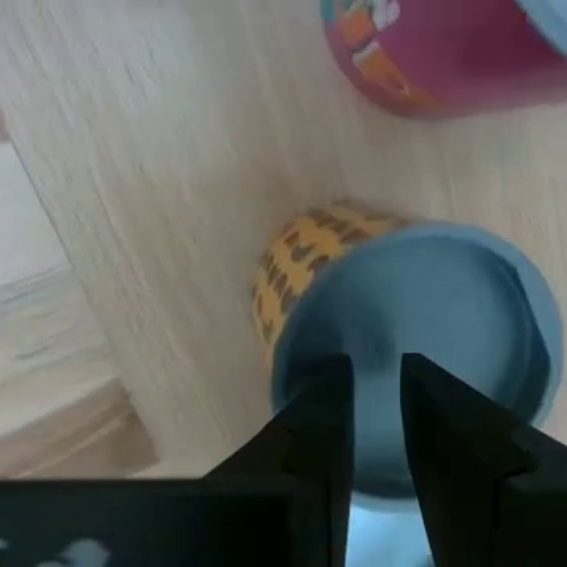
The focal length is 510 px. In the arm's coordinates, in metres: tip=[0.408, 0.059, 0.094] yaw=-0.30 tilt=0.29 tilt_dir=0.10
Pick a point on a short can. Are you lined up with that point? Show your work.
Short can: pixel (451, 300)
Going straight down, the gripper lands at: (367, 367)
Gap right in the picture ≈ 0.020 m
Gap up in the picture ≈ 0.014 m
Picture right, in the arm's axes = (cos(yaw), sin(yaw)) = (cos(-0.30), sin(-0.30)) = (0.955, -0.296)
Picture up, in the arm's axes = (-sin(yaw), cos(yaw)) = (0.296, 0.955)
Move = gap right · picture right + gap up · picture up = 0.020 · (0.955, -0.296) + 0.014 · (0.296, 0.955) = (0.023, 0.007) m
Goal = tip + move = (0.408, 0.059) + (0.023, 0.007) = (0.431, 0.066) m
Length of the move = √(0.023² + 0.007²) = 0.024 m
Lined up (within 0.02 m)? 0.024 ≥ 0.02, so no
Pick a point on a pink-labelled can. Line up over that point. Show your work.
Pink-labelled can: pixel (482, 57)
Going straight down, the gripper lands at: (367, 367)
Gap right in the picture ≈ 0.012 m
Gap up in the picture ≈ 0.061 m
Picture right, in the arm's axes = (cos(yaw), sin(yaw)) = (cos(-0.30), sin(-0.30)) = (0.955, -0.296)
Picture up, in the arm's axes = (-sin(yaw), cos(yaw)) = (0.296, 0.955)
Move = gap right · picture right + gap up · picture up = 0.012 · (0.955, -0.296) + 0.061 · (0.296, 0.955) = (0.030, 0.055) m
Goal = tip + move = (0.408, 0.059) + (0.030, 0.055) = (0.438, 0.114) m
Length of the move = √(0.030² + 0.055²) = 0.063 m
Lined up already (within 0.02 m)? 0.063 ≥ 0.02, so no
